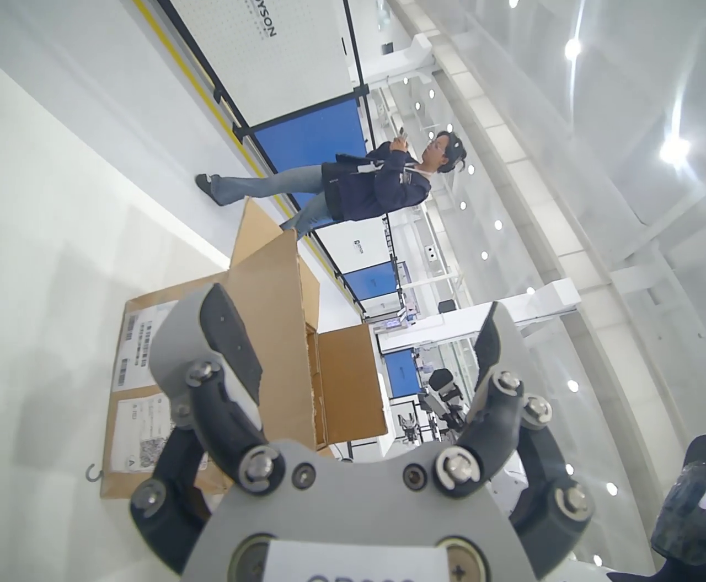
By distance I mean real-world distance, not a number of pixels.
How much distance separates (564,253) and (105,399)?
5.681 meters

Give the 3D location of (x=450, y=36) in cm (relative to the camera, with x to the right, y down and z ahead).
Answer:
(210.8, -590.8, 569.9)

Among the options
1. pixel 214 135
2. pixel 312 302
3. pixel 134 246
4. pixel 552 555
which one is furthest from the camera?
pixel 214 135

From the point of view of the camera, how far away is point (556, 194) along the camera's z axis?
462.5 centimetres

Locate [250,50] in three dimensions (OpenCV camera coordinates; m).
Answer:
(-0.752, -1.666, 1.721)

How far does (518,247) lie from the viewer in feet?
17.592

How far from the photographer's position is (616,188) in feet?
11.903

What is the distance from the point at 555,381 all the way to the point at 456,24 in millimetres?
8023

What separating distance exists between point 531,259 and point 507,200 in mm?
1301

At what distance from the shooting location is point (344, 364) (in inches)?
21.99

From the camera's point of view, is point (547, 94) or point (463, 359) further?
point (463, 359)

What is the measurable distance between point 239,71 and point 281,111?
1.312 ft

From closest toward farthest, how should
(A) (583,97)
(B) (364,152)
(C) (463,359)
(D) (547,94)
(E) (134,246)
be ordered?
1. (E) (134,246)
2. (B) (364,152)
3. (A) (583,97)
4. (D) (547,94)
5. (C) (463,359)

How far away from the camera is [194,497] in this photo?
0.237ft

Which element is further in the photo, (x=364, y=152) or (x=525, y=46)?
(x=525, y=46)

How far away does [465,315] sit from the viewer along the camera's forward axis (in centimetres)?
509.5

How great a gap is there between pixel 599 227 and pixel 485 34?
4.518 meters

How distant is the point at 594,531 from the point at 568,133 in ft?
23.789

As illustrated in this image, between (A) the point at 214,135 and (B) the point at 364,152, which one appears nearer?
(A) the point at 214,135

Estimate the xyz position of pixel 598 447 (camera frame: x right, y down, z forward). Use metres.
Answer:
(4.313, 2.811, 4.387)

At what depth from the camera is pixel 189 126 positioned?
1578mm

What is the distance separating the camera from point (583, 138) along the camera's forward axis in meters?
3.880

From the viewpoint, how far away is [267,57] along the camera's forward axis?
1776 mm
